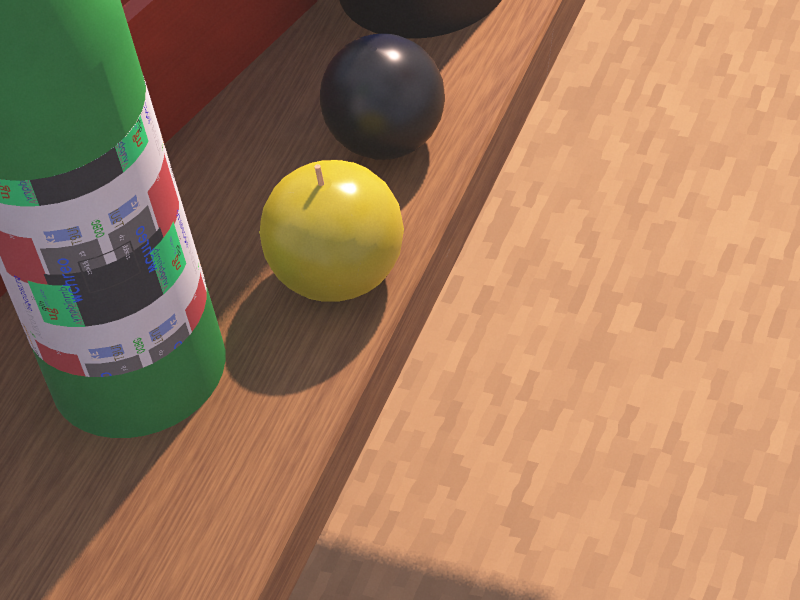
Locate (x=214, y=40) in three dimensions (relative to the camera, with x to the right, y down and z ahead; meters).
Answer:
(-0.088, -0.123, 0.913)

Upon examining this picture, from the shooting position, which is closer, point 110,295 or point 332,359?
point 110,295

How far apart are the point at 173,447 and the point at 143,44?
196 mm

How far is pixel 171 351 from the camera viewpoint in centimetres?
76.8

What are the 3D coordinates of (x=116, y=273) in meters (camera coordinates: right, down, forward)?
(-0.107, -0.010, 0.725)

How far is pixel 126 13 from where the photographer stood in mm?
861

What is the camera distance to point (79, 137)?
67.6 cm

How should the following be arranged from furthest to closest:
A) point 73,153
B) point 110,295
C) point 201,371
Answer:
point 201,371 > point 110,295 > point 73,153

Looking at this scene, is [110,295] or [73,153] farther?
[110,295]

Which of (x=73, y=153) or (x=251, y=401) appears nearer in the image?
(x=73, y=153)

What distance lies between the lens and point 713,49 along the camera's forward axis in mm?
1921

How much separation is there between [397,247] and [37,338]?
0.509ft

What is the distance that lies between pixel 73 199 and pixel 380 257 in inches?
6.07

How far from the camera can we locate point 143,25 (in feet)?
2.842

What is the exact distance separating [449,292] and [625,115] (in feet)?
0.906

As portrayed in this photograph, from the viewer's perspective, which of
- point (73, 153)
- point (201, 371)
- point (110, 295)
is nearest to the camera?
point (73, 153)

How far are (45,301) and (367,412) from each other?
149 mm

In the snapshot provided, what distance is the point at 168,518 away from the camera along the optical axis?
76.3 centimetres

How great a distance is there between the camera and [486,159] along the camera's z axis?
887 millimetres

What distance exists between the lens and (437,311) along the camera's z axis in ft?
5.692

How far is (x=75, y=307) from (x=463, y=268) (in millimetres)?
1049

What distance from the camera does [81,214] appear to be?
69.9 centimetres

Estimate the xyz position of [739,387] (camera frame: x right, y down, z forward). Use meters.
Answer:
(0.288, 0.074, 1.633)
